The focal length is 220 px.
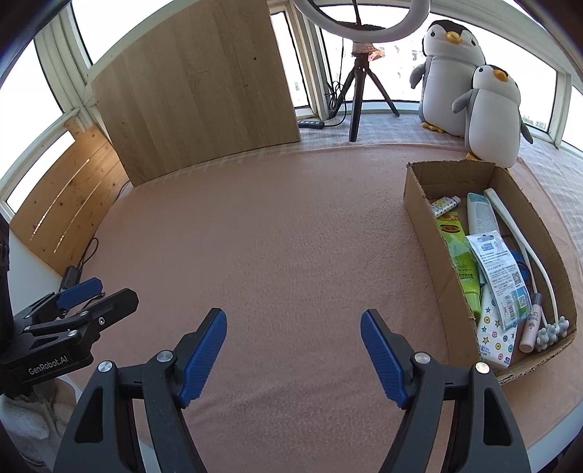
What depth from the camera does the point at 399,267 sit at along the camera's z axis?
234 millimetres

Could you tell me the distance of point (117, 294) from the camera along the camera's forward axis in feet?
0.400

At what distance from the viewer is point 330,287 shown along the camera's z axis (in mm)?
242

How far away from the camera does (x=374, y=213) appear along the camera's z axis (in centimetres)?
28.6

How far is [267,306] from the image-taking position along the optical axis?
0.247 m

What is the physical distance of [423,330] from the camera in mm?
189

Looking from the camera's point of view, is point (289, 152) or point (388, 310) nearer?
point (388, 310)

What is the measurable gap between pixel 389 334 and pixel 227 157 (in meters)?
0.515

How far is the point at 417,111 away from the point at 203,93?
1.723ft

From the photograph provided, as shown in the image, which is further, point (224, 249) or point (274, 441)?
point (224, 249)

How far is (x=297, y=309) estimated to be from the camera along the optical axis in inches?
9.33

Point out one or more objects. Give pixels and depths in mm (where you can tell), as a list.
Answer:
- white massager (525, 255)
- small pink bottle (532, 324)
- cardboard box (415, 204): 231 mm
- tissue pack (497, 335)
- white labelled packet (499, 273)
- green packet (461, 262): 190 mm

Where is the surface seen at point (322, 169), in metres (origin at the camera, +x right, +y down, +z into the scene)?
(0.051, -0.143, 0.366)

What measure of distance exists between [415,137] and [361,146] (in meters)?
0.136

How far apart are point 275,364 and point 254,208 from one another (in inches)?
9.20

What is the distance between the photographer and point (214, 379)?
0.209 metres

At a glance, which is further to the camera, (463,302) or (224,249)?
(224,249)

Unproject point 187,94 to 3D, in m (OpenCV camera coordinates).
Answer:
(-0.238, -0.358, 0.375)
